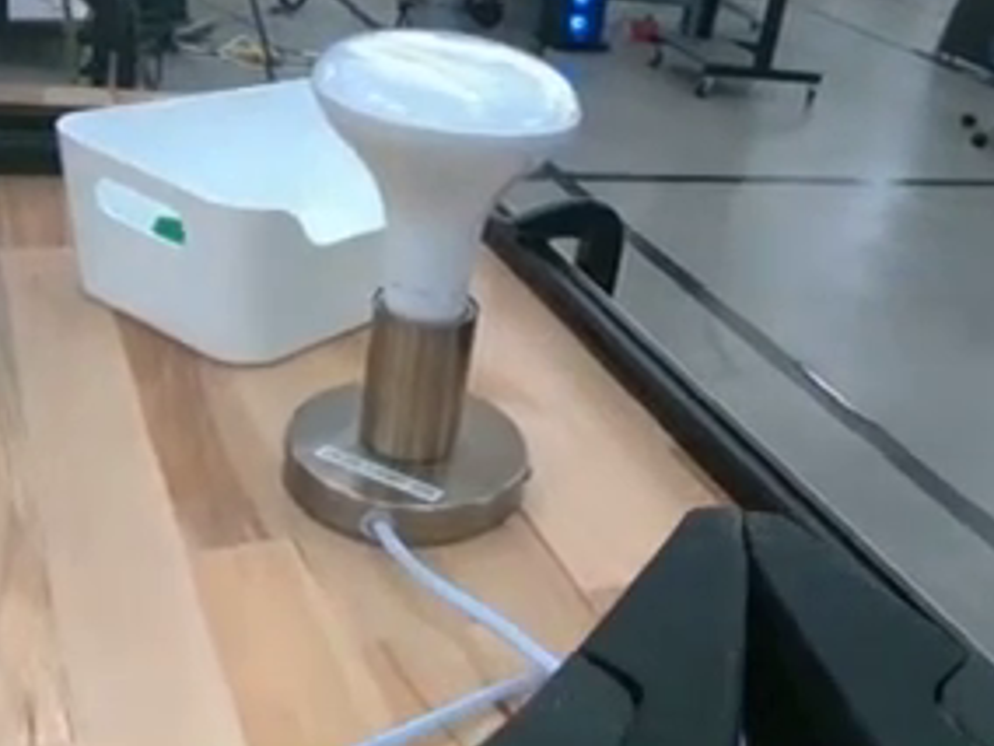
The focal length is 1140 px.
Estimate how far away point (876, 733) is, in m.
0.063
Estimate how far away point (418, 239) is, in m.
0.409
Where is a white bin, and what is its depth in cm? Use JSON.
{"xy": [204, 257], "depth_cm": 49.5}
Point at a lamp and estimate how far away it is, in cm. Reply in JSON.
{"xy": [456, 110], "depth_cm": 37.4}
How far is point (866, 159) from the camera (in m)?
4.415
